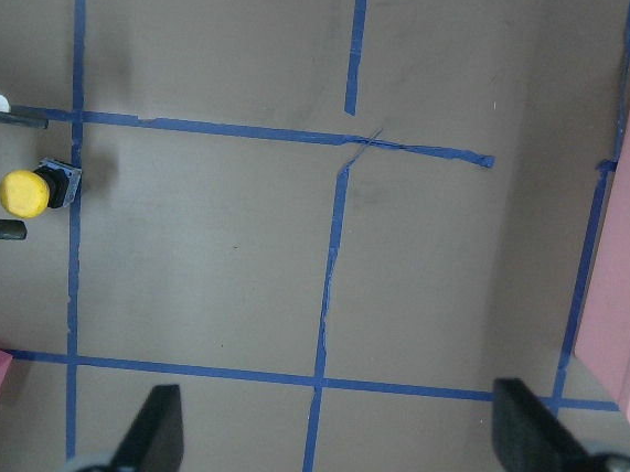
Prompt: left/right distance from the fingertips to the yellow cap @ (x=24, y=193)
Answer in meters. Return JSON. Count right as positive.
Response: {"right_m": -0.223}

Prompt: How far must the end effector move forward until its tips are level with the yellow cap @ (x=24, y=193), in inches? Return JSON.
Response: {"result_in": 9.3}

